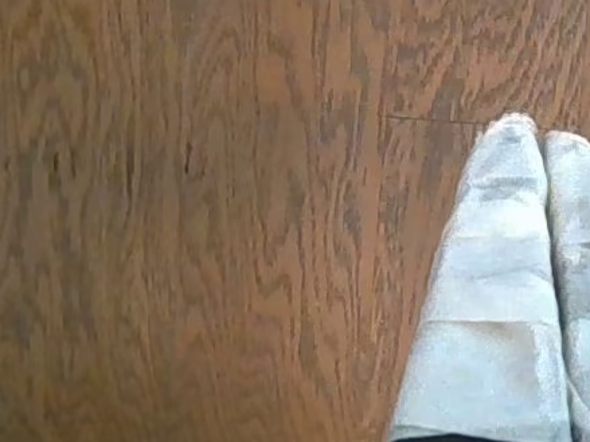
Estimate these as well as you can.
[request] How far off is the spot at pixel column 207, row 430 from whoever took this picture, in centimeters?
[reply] About 59.5 cm.
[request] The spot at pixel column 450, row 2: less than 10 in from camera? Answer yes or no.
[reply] No.
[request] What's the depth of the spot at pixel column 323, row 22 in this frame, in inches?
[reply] About 22.8 in.
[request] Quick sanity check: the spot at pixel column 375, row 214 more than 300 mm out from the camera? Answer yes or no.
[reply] Yes.
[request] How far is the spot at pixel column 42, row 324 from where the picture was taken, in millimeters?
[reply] About 612 mm.
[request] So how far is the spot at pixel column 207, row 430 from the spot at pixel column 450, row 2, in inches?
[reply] About 12.8 in.
